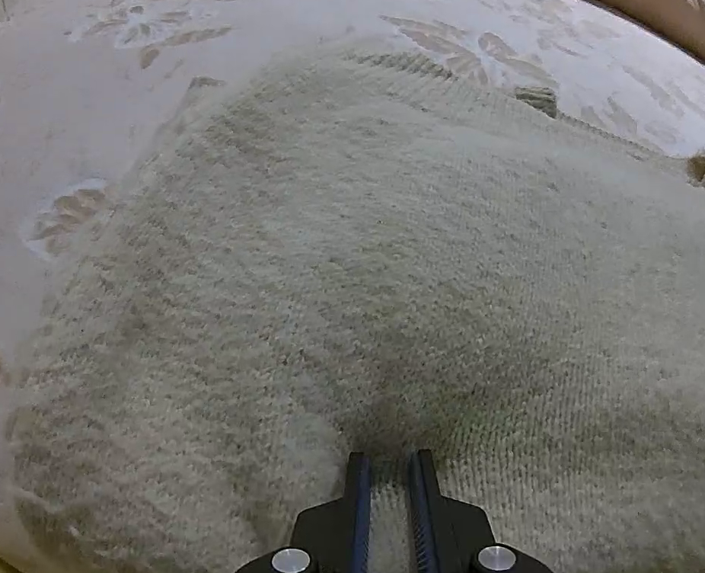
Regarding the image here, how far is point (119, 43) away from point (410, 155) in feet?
0.79

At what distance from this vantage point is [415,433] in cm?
11.0

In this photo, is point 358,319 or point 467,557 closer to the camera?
point 467,557

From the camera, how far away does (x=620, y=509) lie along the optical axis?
3.76 inches

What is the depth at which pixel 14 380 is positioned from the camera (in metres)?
0.12

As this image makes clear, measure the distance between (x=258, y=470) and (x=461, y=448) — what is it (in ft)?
0.17

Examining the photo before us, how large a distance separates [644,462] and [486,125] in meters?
0.15

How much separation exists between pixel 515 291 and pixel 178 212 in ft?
0.35

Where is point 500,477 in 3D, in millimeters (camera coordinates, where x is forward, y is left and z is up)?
(103, -36, -46)

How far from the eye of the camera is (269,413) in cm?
11.3

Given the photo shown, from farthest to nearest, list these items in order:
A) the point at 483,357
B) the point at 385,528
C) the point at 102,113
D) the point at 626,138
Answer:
1. the point at 626,138
2. the point at 102,113
3. the point at 483,357
4. the point at 385,528

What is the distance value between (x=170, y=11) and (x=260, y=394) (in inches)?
13.01

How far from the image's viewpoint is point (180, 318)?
0.420 ft

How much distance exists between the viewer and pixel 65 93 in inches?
8.67

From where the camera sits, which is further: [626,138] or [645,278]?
[626,138]

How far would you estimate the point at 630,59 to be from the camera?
449 mm

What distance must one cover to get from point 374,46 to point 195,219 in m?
0.22

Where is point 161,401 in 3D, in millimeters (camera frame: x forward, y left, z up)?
(115, 51, -29)

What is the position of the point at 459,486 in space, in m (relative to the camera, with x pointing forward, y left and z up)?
(0.102, -0.025, -0.047)

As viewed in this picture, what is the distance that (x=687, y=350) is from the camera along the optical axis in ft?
0.42

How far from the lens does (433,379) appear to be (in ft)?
0.37

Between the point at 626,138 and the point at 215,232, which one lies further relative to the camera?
the point at 626,138

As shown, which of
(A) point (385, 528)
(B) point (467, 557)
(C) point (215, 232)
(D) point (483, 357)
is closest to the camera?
(B) point (467, 557)
